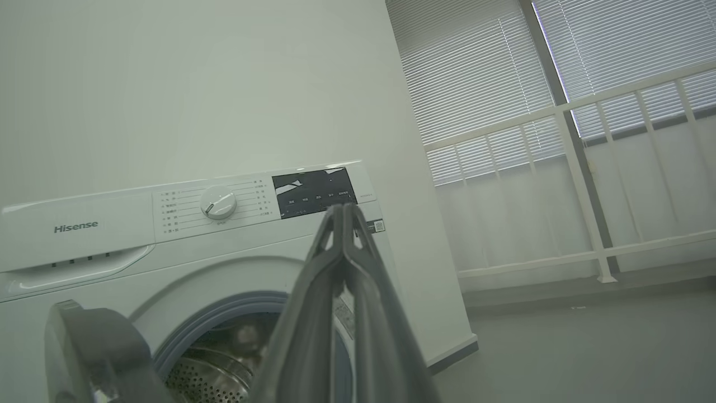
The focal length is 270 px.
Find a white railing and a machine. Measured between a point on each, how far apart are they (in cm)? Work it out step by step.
White railing: at (600, 252), depth ≈ 131.9 cm
Machine: at (177, 253), depth ≈ 41.8 cm
Difference across the image ≈ 151.5 cm
Depth difference = 131.9 - 41.8 = 90.1 cm
Straight-line distance = sqrt(difference across the image^2 + depth difference^2) = sqrt(151.5^2 + 90.1^2) = 176.3 cm
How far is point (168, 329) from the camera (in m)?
0.42
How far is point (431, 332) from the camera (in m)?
1.22
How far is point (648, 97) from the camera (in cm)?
122.7
